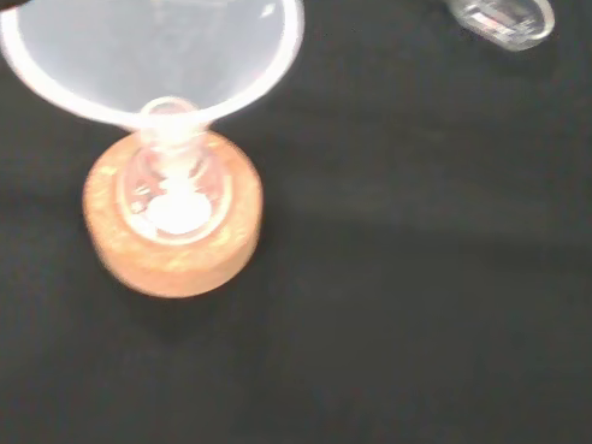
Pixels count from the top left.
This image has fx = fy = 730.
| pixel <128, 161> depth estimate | 13 inches |
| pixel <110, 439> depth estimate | 12 inches |
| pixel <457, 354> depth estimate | 14 inches |
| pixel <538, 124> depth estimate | 16 inches |
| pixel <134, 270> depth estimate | 13 inches |
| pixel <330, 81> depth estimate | 16 inches |
